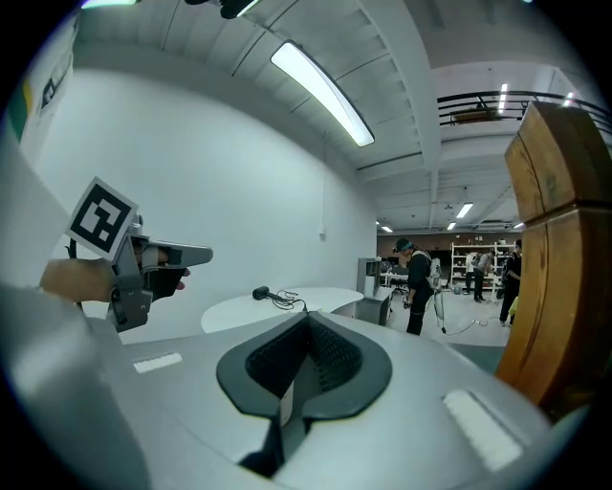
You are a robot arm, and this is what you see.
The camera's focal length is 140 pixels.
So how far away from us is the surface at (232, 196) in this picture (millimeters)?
Around 902 millimeters.
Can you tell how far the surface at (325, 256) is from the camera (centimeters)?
Around 167.3 centimeters.
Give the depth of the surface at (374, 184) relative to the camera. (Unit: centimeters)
Around 295.6 centimeters.
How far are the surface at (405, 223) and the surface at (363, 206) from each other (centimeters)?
Around 318.7 centimeters.
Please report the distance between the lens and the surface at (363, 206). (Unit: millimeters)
Around 2623 millimeters.
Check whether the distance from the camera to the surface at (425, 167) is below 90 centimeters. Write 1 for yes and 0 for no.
0
